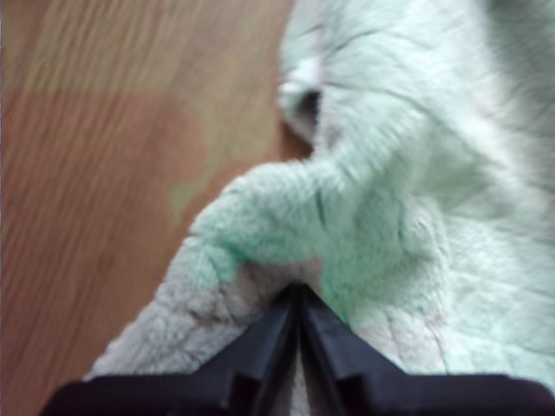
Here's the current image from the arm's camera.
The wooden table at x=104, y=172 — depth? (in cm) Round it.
13
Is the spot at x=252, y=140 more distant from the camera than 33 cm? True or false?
false
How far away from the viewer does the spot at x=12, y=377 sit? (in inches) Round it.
5
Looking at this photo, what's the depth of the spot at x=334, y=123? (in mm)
124
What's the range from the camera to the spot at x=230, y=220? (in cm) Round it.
12
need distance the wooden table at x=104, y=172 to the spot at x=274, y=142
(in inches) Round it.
2
